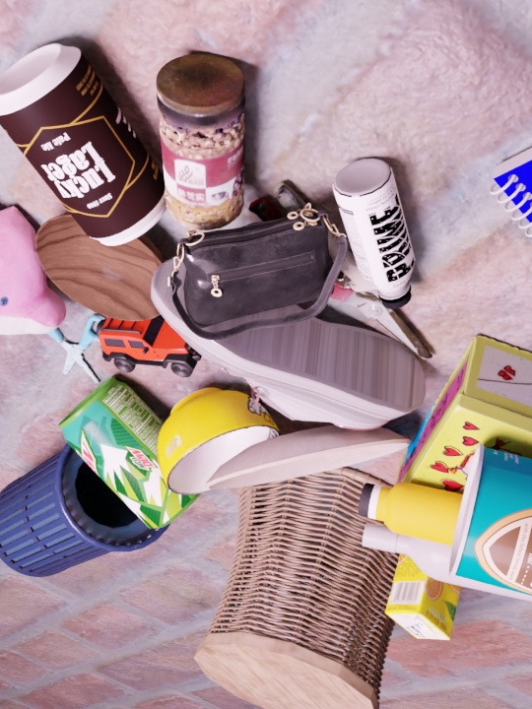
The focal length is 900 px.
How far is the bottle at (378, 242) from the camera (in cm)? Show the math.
Edges: (357, 160), (399, 308)
Physical size ≈ 10.7 cm
Size in pixels = √((399 − 357)² + (308 − 160)²) = 154 px
Distance = focal length × physical size / size in pixels = 900 × 10.7 / 154 = 62.5 cm
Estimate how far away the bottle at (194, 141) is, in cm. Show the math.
Edges: (200, 51), (200, 230)
Physical size ≈ 11.9 cm
Size in pixels = 230 − 51 = 179 px
Distance = focal length × physical size / size in pixels = 900 × 11.9 / 179 = 59.8 cm
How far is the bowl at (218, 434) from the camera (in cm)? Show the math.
Edges: (165, 481), (262, 407)
Physical size ≈ 11.6 cm
Size in pixels = √((262 − 165)² + (481 − 407)²) = 122 px
Distance = focal length × physical size / size in pixels = 900 × 11.6 / 122 = 85.6 cm
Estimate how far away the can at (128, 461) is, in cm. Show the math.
Edges: (85, 397), (188, 507)
Physical size ≈ 15.2 cm
Size in pixels = √((188 − 85)² + (507 − 397)²) = 151 px
Distance = focal length × physical size / size in pixels = 900 × 15.2 / 151 = 90.6 cm
